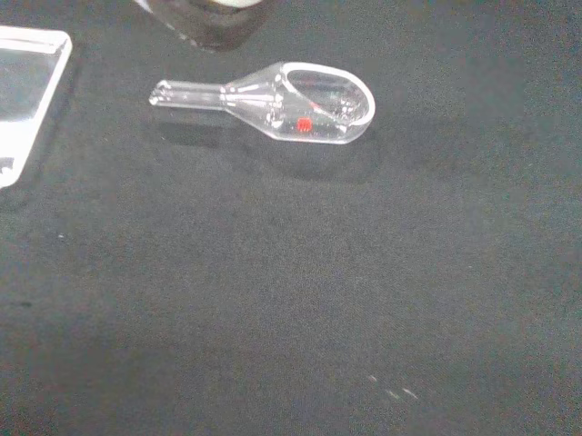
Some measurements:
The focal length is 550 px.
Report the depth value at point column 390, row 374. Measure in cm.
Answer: 21.9
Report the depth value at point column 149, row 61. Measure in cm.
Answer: 30.4
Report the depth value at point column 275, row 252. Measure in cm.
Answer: 24.5
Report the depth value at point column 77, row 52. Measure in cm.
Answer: 30.4
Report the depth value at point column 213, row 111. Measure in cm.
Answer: 28.7
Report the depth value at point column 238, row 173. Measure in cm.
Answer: 26.7
